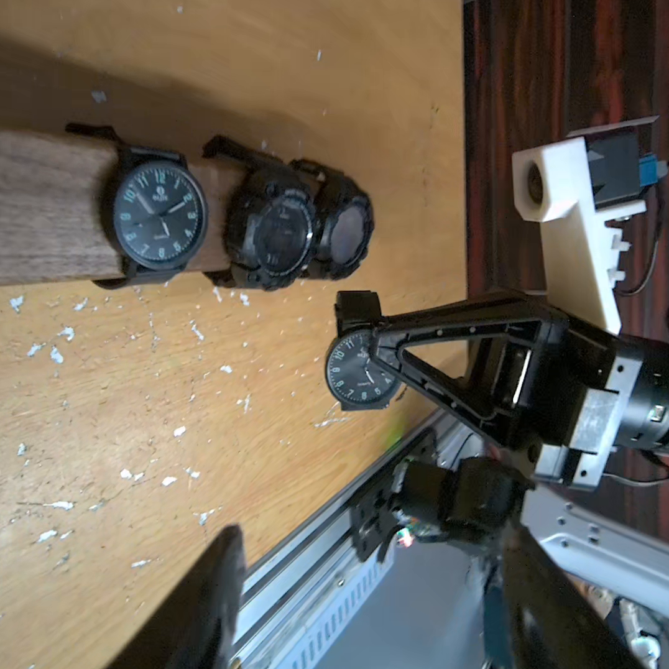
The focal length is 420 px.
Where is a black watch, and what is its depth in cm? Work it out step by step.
Pixel: (153, 198)
Opposite edges: (101, 205), (200, 186)
Size in pixels = sqrt((200 - 101)^2 + (205 - 186)^2) = 101 px
Physical size ≈ 3.8 cm
Distance = focal length * physical size / size in pixels = 420 * 3.8 / 101 = 15.8 cm
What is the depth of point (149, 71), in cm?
25.2
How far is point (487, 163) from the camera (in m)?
0.696
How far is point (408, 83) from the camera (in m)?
0.517
